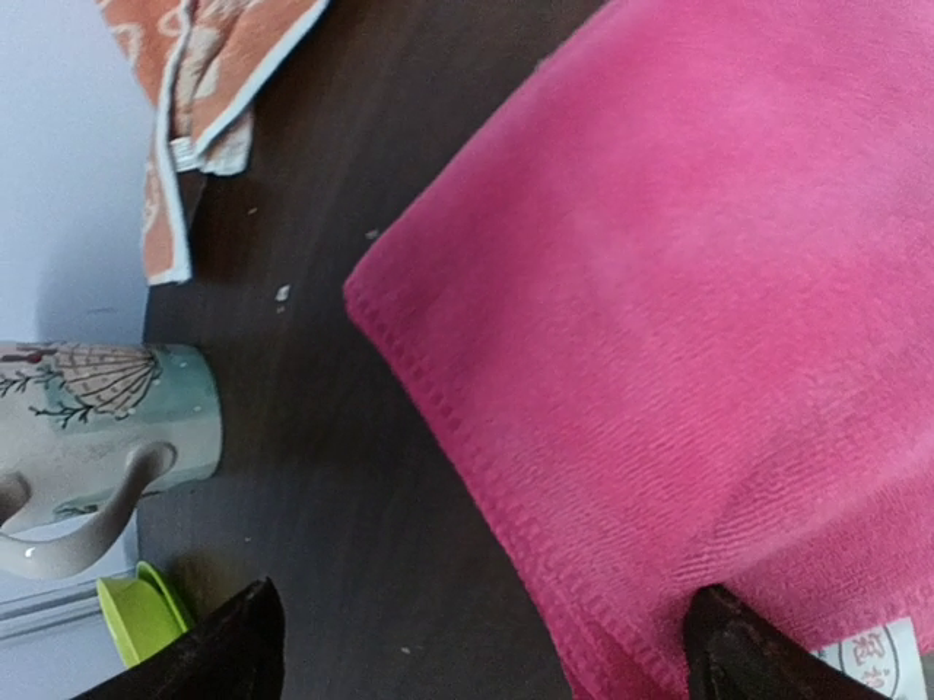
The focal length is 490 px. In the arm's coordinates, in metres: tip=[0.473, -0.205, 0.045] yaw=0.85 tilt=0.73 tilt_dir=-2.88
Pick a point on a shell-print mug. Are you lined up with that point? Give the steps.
Shell-print mug: at (105, 423)
Where the gripper would land, going straight down: (543, 578)
Offset right in the picture ≈ -0.176 m
Offset up in the picture ≈ 0.024 m
Picture right, in the arm's axes = (cos(yaw), sin(yaw)) = (cos(0.85), sin(0.85)) = (0.660, 0.751)
Picture up, in the arm's axes = (-sin(yaw), cos(yaw)) = (-0.751, 0.660)
Move = offset right × picture right + offset up × picture up = -0.176 × (0.660, 0.751) + 0.024 × (-0.751, 0.660) = (-0.134, -0.116) m
New position = tip + move = (0.473, -0.205) + (-0.134, -0.116) = (0.339, -0.321) m
Length of the move = √((-0.134)² + (-0.116)²) = 0.177 m
Lined up (within 0.02 m)? 0.177 ≥ 0.02, so no
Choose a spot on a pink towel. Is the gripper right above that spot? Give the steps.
Pink towel: at (650, 312)
Where the gripper would land, going straight down: (543, 578)
Offset right in the picture ≈ 0.023 m
Offset up in the picture ≈ 0.063 m
Picture right, in the arm's axes = (cos(yaw), sin(yaw)) = (cos(0.85), sin(0.85)) = (0.660, 0.751)
Picture up, in the arm's axes = (-sin(yaw), cos(yaw)) = (-0.751, 0.660)
Move = offset right × picture right + offset up × picture up = 0.023 × (0.660, 0.751) + 0.063 × (-0.751, 0.660) = (-0.032, 0.059) m
New position = tip + move = (0.473, -0.205) + (-0.032, 0.059) = (0.441, -0.146) m
Length of the move = √((-0.032)² + 0.059²) = 0.067 m
Lined up (within 0.02 m)? 0.067 ≥ 0.02, so no
